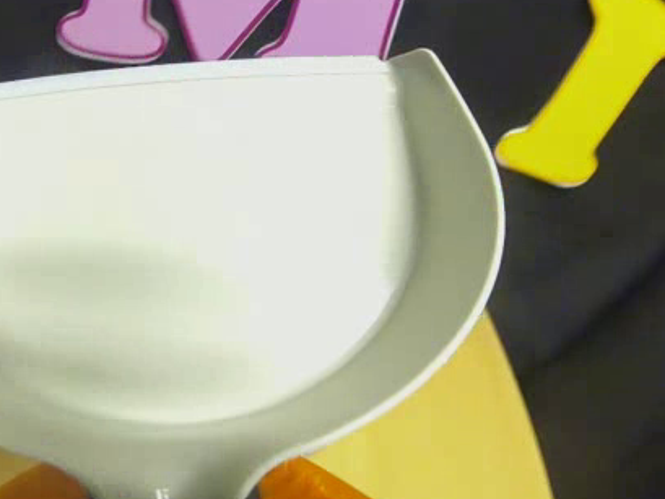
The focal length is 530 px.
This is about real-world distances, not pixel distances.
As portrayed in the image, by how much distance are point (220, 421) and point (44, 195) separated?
0.348 feet

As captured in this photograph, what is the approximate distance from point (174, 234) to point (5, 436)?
0.09 metres

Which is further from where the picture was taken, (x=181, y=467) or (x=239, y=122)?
(x=239, y=122)

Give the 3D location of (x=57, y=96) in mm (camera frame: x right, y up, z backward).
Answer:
(-100, 65, -166)

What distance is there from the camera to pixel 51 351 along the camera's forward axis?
0.479 ft

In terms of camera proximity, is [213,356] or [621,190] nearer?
[213,356]

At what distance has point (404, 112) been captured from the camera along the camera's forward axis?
19.1 cm

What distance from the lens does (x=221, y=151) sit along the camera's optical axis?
0.17m

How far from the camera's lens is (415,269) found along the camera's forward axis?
173mm

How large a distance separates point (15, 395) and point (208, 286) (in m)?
0.07

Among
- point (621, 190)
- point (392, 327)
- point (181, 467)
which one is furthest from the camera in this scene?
point (621, 190)

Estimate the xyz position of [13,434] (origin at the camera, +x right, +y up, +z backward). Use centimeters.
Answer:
(-7.7, -5.7, -10.8)

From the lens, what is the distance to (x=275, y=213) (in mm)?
174

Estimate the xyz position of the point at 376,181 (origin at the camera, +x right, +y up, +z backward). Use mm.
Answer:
(16, 27, -183)

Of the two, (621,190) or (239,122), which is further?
(621,190)

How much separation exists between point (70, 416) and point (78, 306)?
4.2 centimetres

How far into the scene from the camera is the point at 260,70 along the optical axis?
18.3 centimetres

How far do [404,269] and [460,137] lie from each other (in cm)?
5.3

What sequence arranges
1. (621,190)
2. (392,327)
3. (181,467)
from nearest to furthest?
(181,467), (392,327), (621,190)

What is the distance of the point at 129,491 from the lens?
0.10m

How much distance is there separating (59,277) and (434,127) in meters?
0.14

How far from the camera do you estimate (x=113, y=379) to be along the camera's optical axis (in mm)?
147

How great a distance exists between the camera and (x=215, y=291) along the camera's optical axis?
16.4 cm
